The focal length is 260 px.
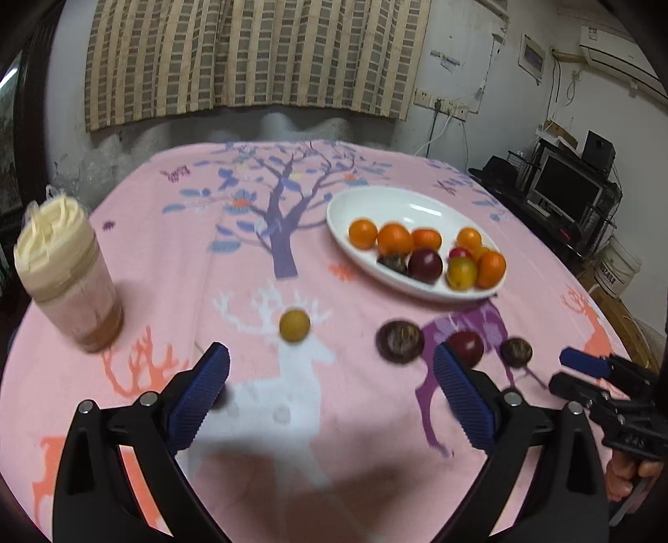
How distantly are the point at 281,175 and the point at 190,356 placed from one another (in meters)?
0.37

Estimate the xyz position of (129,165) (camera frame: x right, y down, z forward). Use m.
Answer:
(-0.918, -0.502, 0.826)

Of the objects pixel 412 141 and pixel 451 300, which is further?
pixel 412 141

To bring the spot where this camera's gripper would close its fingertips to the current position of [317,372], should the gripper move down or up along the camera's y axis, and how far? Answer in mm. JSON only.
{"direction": "down", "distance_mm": 41}

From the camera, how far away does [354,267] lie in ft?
0.94

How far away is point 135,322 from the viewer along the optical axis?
0.18 metres

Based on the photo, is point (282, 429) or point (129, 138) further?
point (129, 138)

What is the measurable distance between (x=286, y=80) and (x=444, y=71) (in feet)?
2.52

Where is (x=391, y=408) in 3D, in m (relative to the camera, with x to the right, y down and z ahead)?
(0.046, 0.101, 0.173)

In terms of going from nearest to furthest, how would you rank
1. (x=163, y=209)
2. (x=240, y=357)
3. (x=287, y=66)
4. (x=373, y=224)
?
(x=240, y=357)
(x=373, y=224)
(x=163, y=209)
(x=287, y=66)

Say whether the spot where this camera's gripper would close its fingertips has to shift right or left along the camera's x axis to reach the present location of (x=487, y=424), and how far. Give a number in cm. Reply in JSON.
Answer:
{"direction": "right", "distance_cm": 4.8}

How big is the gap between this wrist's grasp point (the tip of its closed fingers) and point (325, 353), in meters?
0.08

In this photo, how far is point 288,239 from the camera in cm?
30.8

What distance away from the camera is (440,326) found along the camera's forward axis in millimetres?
239

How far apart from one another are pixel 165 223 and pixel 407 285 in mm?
315

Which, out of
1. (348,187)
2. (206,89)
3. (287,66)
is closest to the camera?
(348,187)

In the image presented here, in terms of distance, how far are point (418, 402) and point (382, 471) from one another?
0.07 m

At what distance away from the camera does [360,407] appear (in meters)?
0.17

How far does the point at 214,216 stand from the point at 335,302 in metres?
0.21

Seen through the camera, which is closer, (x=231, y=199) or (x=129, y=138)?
(x=231, y=199)

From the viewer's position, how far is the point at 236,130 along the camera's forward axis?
0.90 metres

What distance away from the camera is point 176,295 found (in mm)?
217

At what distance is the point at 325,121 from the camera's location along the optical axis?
38.26 inches

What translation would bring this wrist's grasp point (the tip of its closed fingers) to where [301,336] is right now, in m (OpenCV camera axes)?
(-0.023, 0.015, 0.073)

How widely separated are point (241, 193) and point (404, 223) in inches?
10.38

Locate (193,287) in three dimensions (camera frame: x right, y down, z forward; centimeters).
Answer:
(-13.6, 1.2, 22.9)

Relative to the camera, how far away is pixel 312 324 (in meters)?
0.22
